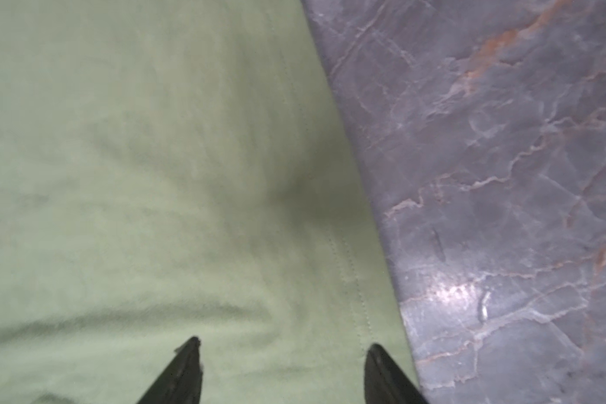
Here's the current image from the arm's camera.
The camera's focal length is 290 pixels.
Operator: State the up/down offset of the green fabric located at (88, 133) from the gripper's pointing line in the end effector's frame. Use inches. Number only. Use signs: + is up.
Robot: +1.6
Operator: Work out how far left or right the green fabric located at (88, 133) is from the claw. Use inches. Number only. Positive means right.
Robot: -4.2
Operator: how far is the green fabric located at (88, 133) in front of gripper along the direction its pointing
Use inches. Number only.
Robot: 3.8
